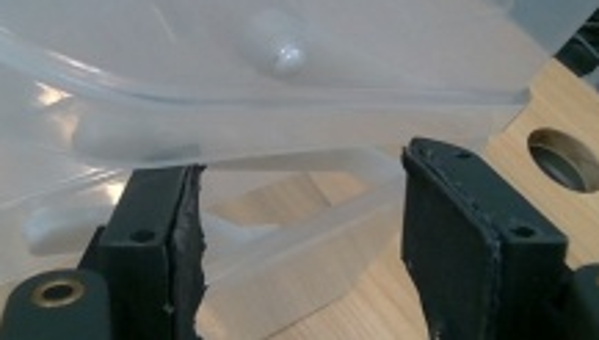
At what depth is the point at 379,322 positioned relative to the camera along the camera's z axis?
0.866ft

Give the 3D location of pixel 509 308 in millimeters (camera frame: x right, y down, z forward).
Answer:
(25, 17, 75)

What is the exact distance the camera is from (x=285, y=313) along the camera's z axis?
0.773ft

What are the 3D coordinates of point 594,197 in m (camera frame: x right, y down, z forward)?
(0.168, 0.015, 0.358)

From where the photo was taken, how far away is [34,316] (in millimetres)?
62

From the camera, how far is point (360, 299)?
0.267 metres

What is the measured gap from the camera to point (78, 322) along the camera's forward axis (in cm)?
6.2

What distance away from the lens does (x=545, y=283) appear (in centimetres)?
7.5

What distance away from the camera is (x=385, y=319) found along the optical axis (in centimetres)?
26.6

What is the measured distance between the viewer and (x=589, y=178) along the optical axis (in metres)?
0.379

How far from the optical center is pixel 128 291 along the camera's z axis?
73 millimetres
